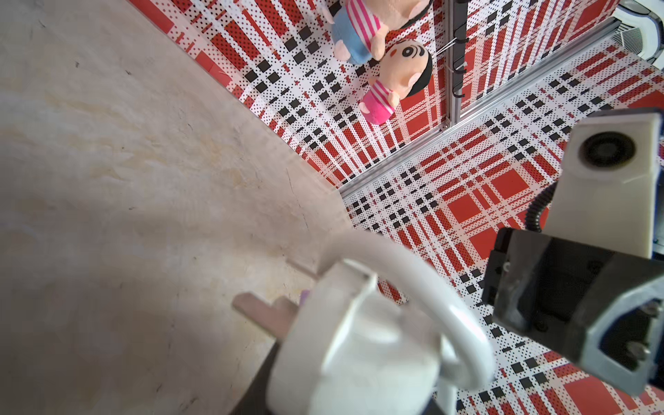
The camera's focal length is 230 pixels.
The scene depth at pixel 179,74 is 13 in.
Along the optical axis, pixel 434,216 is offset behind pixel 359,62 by 14 in.
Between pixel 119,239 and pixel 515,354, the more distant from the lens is pixel 515,354.
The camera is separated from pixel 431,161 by 32 in.
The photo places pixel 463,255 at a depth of 28 in.
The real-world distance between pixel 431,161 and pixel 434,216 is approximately 7 in.
